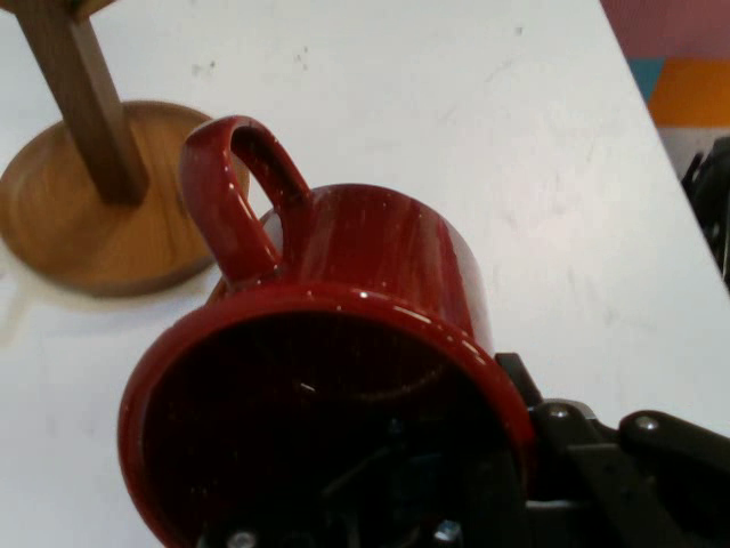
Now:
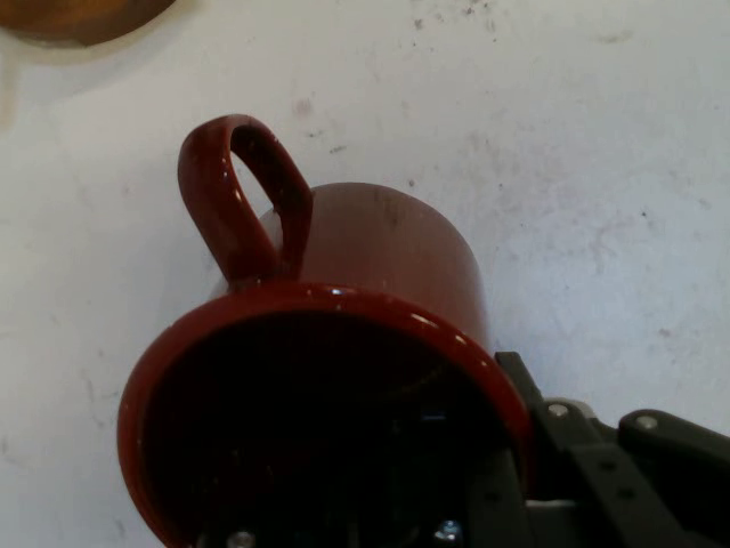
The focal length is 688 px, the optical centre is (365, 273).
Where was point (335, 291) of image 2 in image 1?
moved
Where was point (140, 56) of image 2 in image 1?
[141, 320]
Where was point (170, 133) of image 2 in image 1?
hidden
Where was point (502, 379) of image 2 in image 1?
on the gripper
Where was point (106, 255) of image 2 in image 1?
[51, 491]
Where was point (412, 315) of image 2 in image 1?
moved
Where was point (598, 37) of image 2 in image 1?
hidden
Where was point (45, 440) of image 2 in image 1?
out of view
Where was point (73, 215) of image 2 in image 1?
[33, 445]
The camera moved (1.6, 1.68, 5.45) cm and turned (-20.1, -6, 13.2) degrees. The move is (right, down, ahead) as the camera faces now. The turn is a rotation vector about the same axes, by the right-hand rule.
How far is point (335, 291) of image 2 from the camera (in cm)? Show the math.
Match in image 1: it moved, so can't triangulate
Estimated depth ~ 12.2 cm
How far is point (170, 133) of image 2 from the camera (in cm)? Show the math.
Match in image 1: hidden, so can't triangulate
Estimated depth ~ 31.3 cm
